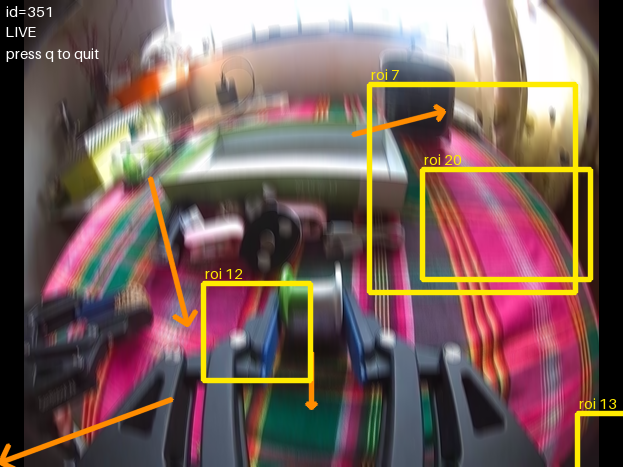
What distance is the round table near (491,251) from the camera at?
Approx. 139 mm.

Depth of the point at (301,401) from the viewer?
Approx. 91 mm.

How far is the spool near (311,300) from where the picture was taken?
Approx. 102 mm.

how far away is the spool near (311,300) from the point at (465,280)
Approx. 113 mm.

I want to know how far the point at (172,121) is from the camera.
Approx. 507 mm.

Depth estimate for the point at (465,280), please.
Approx. 127 mm.

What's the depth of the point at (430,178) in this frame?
Approx. 211 mm.

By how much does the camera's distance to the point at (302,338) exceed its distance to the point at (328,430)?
Approx. 38 mm.

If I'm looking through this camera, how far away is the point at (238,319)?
Approx. 126 mm.

